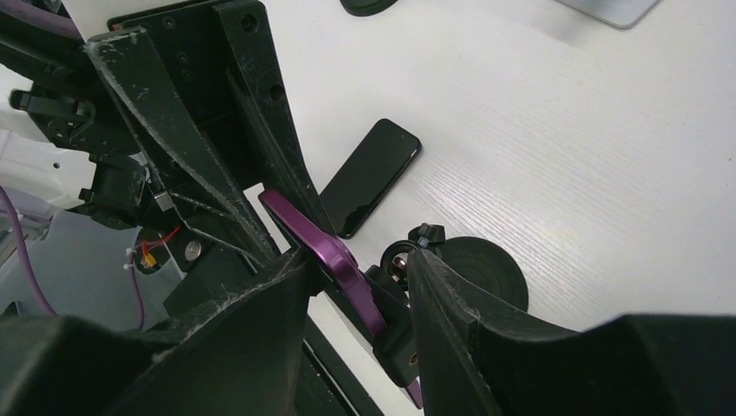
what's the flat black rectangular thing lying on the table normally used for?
calls, messages and apps
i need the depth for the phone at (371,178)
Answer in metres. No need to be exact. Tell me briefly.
0.44 m from the camera.
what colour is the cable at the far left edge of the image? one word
Purple
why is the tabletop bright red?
It isn't red, the tabletop is white or light grey.
